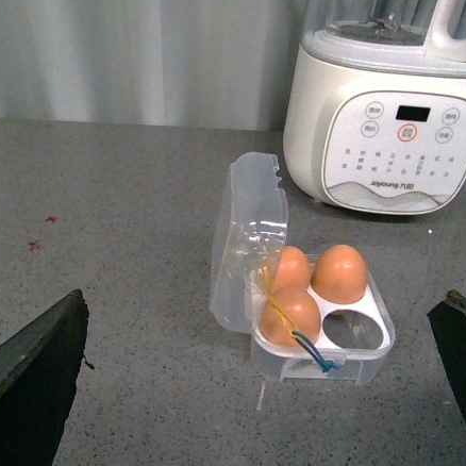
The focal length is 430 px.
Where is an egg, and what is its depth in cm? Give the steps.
Pixel: (339, 277)
Opposite edges: (339, 245), (339, 303)
Span in pixels = 303 - 245 = 58 px
Physical span ≈ 4.5 cm
Depth = focal length × physical span / span in pixels = 430 × 4.5 / 58 = 33.4 cm
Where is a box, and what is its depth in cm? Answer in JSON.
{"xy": [355, 340], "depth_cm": 29.1}
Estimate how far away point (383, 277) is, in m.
0.400
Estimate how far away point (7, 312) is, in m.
0.334
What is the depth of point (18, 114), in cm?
71.5
